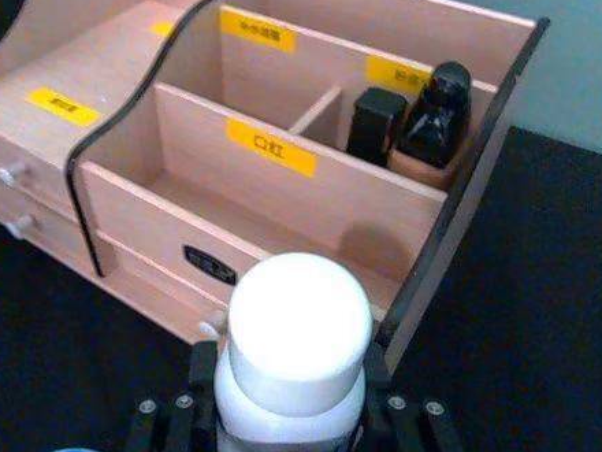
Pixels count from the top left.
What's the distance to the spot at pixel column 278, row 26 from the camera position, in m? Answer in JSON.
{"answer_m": 0.284}
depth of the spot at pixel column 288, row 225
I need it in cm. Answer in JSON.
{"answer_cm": 28.8}
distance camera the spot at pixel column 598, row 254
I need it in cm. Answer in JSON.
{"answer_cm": 35.3}
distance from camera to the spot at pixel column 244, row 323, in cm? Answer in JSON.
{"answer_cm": 12.3}
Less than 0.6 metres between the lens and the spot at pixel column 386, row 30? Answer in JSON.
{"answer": true}
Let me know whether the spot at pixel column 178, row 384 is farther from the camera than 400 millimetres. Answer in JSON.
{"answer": false}
